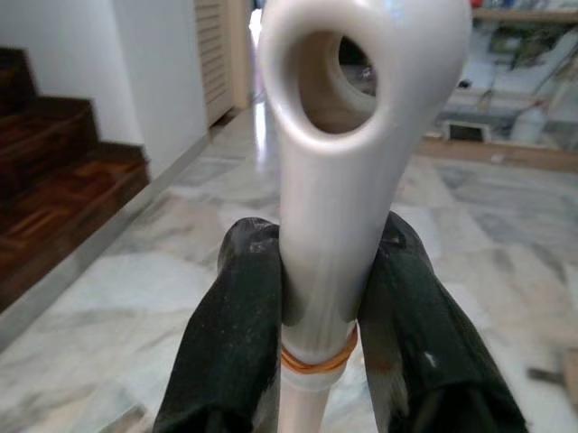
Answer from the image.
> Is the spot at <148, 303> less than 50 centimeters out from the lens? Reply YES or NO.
NO.
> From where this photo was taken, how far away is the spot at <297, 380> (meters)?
It's 0.108 meters away.
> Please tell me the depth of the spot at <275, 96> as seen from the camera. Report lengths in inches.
The spot at <275, 96> sits about 2.4 inches away.
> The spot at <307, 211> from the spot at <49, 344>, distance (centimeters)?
Around 110.6 centimeters.
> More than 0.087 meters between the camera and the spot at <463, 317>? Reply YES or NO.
NO.
